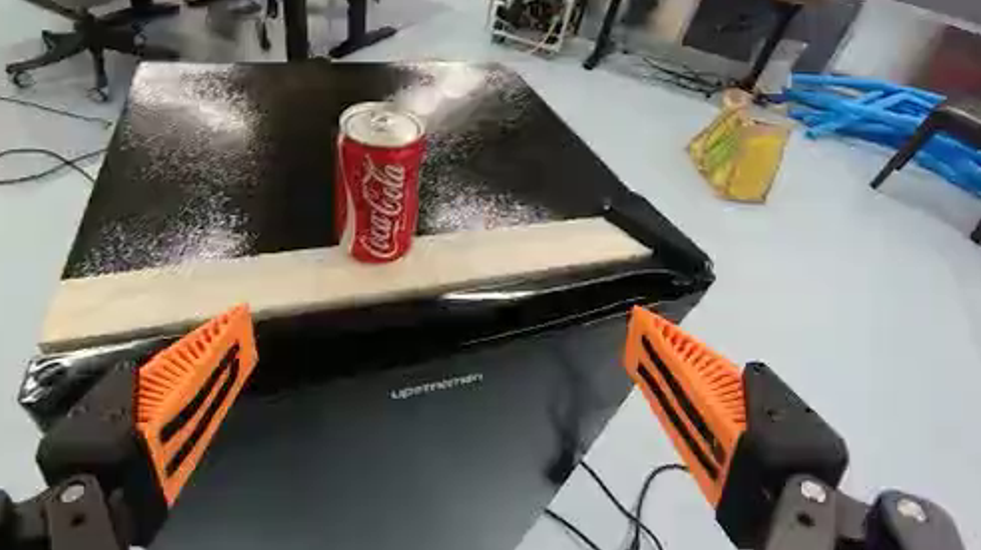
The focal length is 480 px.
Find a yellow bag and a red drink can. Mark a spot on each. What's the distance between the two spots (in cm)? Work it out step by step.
Yellow bag: at (742, 150), depth: about 191.3 cm
Red drink can: at (381, 186), depth: about 30.9 cm
Difference in the image plane: about 130.2 cm
Depth difference = 191.3 - 30.9 = 160.4 cm
Straight-line distance = sqrt(difference in the image plane^2 + depth difference^2) = sqrt(130.2^2 + 160.4^2) = 206.6 cm
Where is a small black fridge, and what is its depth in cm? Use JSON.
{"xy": [379, 471], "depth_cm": 42.6}
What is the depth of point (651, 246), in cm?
40.2
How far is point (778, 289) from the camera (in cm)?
160.9
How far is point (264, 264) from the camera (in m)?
0.34
